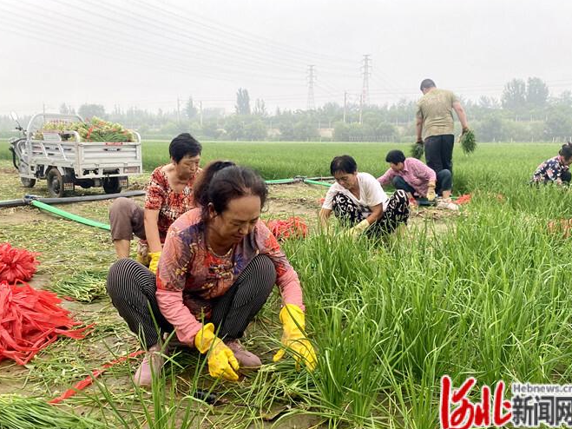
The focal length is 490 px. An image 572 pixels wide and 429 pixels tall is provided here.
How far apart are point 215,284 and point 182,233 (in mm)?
292

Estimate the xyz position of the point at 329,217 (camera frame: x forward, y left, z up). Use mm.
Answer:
(4129, -365, -26)

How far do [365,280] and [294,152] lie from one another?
19.0 metres

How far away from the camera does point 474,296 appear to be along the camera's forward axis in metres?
2.08

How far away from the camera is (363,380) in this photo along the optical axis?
155 cm

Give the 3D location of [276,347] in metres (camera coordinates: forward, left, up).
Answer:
(2.23, 0.04, -0.61)

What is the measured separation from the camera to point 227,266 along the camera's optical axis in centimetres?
205

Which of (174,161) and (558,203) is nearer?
(174,161)

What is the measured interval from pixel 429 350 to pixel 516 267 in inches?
38.9

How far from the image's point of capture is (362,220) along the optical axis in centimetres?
390

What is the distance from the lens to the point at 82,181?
26.5ft

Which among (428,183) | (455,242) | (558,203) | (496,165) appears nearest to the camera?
(455,242)

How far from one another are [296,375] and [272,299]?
2.86 ft

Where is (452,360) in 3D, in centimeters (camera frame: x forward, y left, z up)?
(169, -58, -50)

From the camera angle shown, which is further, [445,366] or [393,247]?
[393,247]

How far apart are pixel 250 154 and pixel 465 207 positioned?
16328mm

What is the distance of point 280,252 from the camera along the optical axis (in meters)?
2.18

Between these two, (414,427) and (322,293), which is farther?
(322,293)

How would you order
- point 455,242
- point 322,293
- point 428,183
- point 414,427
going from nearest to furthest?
1. point 414,427
2. point 322,293
3. point 455,242
4. point 428,183

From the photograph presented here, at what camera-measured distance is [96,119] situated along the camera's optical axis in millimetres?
8484

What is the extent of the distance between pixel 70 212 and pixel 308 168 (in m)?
5.83

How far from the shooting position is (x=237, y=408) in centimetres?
175

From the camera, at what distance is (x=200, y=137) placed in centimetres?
6936
